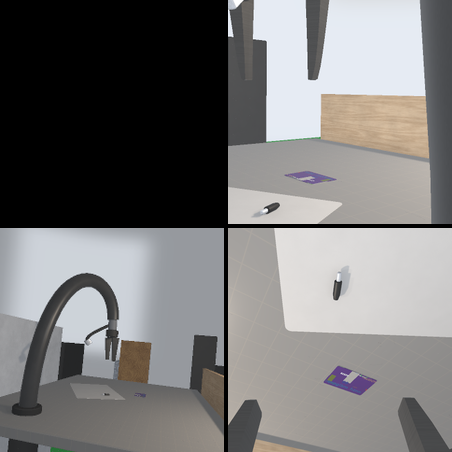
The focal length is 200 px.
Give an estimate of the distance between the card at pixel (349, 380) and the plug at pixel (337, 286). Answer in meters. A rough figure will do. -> Measured point to point, the card at pixel (349, 380) and the plug at pixel (337, 286) are 0.19 m apart.
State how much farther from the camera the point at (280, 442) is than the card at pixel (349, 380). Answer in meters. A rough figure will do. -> With the card at pixel (349, 380) set to zero depth, the point at (280, 442) sits at 0.16 m.
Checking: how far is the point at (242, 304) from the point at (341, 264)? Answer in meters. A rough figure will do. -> The actual distance between the point at (242, 304) and the point at (341, 264) is close to 0.14 m.
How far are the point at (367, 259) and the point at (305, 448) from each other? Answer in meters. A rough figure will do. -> In the real scene, the point at (367, 259) and the point at (305, 448) are separated by 0.54 m, point to point.
